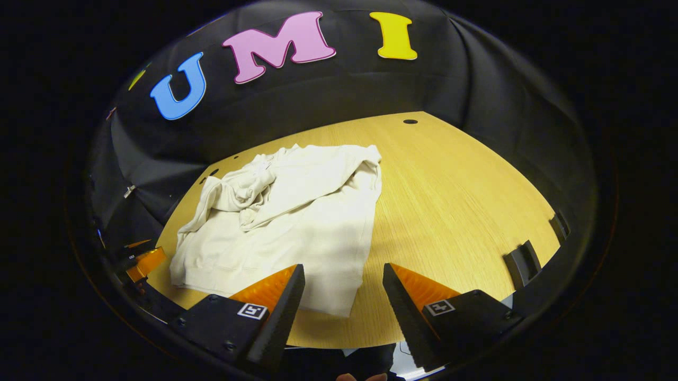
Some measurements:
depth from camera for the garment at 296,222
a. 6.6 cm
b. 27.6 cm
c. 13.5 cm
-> b
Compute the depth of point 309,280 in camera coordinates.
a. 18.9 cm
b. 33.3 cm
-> a
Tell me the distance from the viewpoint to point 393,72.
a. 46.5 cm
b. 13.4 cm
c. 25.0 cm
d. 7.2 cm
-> a
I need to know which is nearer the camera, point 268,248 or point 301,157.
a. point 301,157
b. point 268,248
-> b
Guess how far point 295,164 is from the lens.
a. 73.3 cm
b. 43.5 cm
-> b
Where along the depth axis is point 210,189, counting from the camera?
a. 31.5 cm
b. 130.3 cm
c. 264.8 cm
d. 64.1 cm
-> a
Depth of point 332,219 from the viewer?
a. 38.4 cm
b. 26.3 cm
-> b
